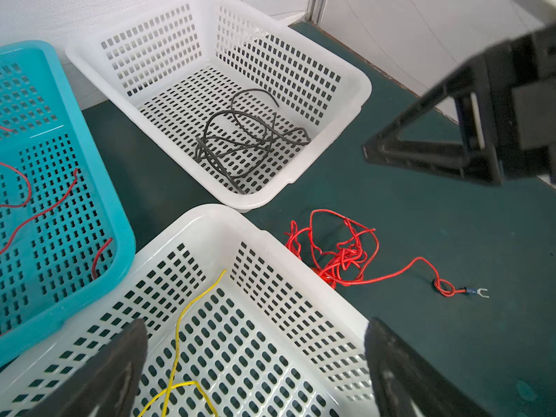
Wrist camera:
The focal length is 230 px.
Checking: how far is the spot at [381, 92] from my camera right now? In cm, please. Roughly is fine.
48 cm
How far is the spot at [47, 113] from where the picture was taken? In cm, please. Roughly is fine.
31 cm
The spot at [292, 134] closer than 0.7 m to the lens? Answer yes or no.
Yes
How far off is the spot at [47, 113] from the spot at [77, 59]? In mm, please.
117 mm
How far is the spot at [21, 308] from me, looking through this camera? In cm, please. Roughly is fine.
23 cm
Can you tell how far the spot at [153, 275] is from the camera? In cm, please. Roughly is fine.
19 cm
